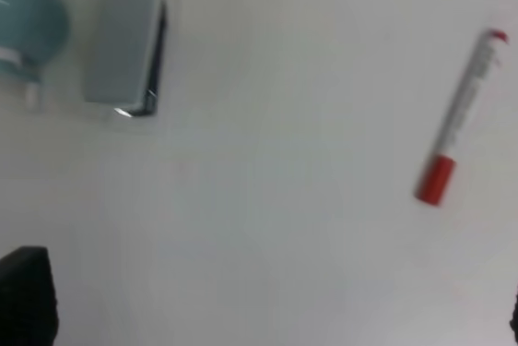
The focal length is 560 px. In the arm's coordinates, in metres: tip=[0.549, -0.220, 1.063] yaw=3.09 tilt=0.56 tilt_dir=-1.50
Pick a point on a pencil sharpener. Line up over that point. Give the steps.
Pencil sharpener: pixel (13, 17)
Going straight down, the gripper lands at: (297, 250)
Error right in the image: about -0.181 m
Error up in the image: about 0.150 m
Image right, in the arm's axes = (cos(yaw), sin(yaw)) = (cos(3.09), sin(3.09)) = (-0.999, 0.052)
Image up, in the arm's axes = (-sin(yaw), cos(yaw)) = (-0.052, -0.999)
Move = error right * image right + error up * image up = -0.181 * (-0.999, 0.052) + 0.150 * (-0.052, -0.999) = (0.173, -0.159) m
Goal = tip + move = (0.549, -0.220) + (0.173, -0.159) = (0.722, -0.379) m
Length of the move = sqrt(0.173^2 + (-0.159)^2) = 0.235 m
Lined up before the move (within 0.02 m)? 0.235 >= 0.02, so no
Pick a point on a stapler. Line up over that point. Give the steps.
Stapler: pixel (129, 40)
Going straight down, the gripper lands at: (297, 250)
Error right in the image: about -0.108 m
Error up in the image: about 0.137 m
Image right, in the arm's axes = (cos(yaw), sin(yaw)) = (cos(3.09), sin(3.09)) = (-0.999, 0.052)
Image up, in the arm's axes = (-sin(yaw), cos(yaw)) = (-0.052, -0.999)
Move = error right * image right + error up * image up = -0.108 * (-0.999, 0.052) + 0.137 * (-0.052, -0.999) = (0.101, -0.142) m
Goal = tip + move = (0.549, -0.220) + (0.101, -0.142) = (0.650, -0.362) m
Length of the move = sqrt(0.101^2 + (-0.142)^2) = 0.174 m
Lined up before the move (within 0.02 m)? 0.174 >= 0.02, so no
